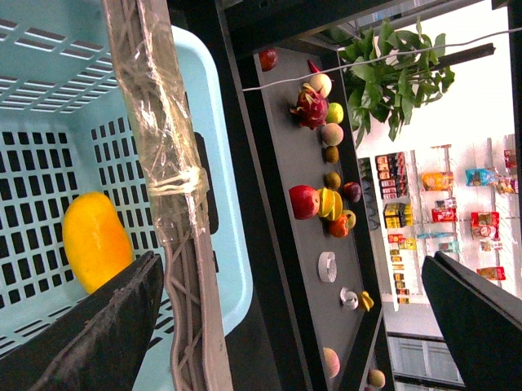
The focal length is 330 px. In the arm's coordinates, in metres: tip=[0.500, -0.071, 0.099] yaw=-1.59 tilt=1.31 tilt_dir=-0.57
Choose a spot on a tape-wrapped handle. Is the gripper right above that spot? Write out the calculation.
Tape-wrapped handle: pixel (162, 162)
Spot straight below the gripper: (216, 275)
Offset right in the picture: about -0.031 m
Offset up in the picture: about 0.028 m
Picture right, in the arm's axes = (cos(yaw), sin(yaw)) = (cos(-1.59), sin(-1.59)) = (-0.019, -1.000)
Picture up, in the arm's axes = (-sin(yaw), cos(yaw)) = (1.000, -0.019)
Move = offset right * picture right + offset up * picture up = -0.031 * (-0.019, -1.000) + 0.028 * (1.000, -0.019) = (0.029, 0.030) m
New position = tip + move = (0.500, -0.071) + (0.029, 0.030) = (0.529, -0.041) m
Distance to move = sqrt(0.029^2 + 0.030^2) = 0.042 m
Lined up (within 0.02 m)? 0.042 >= 0.02, so no
